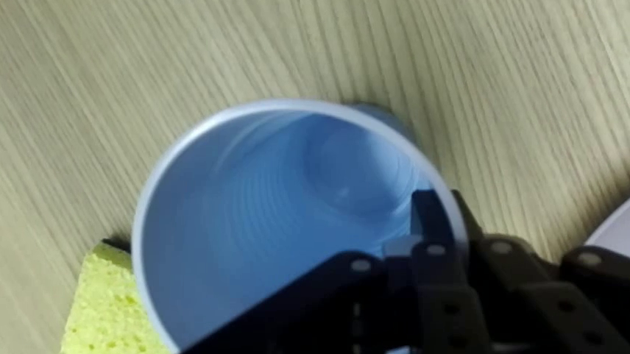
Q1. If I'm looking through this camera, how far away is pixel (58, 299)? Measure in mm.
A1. 317 mm.

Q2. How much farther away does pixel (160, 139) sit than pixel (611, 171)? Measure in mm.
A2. 44 mm.

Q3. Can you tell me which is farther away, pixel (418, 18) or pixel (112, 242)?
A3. Pixel (112, 242).

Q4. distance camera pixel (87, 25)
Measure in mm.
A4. 270 mm.

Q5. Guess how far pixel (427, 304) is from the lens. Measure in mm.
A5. 100 mm.

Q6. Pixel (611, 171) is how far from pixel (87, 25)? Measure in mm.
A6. 256 mm.

